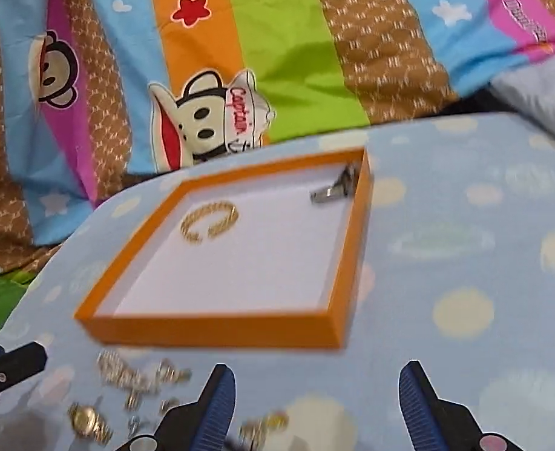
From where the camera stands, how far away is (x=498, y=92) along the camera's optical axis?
16.43 inches

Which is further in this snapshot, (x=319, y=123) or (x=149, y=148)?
(x=149, y=148)

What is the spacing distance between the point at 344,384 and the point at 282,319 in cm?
4.6

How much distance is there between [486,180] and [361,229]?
12.7cm

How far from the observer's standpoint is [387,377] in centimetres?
16.9

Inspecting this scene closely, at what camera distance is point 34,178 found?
0.63m

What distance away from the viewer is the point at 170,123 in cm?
60.5

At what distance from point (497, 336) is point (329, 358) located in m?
0.09

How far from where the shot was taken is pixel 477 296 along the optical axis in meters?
0.19

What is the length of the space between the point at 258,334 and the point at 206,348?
47mm

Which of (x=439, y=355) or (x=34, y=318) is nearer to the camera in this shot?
(x=439, y=355)

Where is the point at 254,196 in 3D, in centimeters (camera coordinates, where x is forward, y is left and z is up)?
(38.7, 2.4, 3.0)

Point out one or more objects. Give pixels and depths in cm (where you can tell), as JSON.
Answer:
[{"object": "silver chain", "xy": [121, 370]}, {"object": "orange box", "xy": [218, 331], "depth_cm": 21.0}, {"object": "gold watch", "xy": [88, 422], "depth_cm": 19.8}, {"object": "striped cartoon monkey quilt", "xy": [255, 25], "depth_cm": 56.7}, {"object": "gold bracelet", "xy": [209, 223]}]

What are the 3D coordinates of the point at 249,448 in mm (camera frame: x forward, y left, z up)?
(159, 16, -107)

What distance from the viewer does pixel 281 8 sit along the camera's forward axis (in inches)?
21.86

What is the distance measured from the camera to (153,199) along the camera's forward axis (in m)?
0.49

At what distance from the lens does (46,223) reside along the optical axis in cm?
66.4

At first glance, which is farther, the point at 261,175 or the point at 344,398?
the point at 261,175
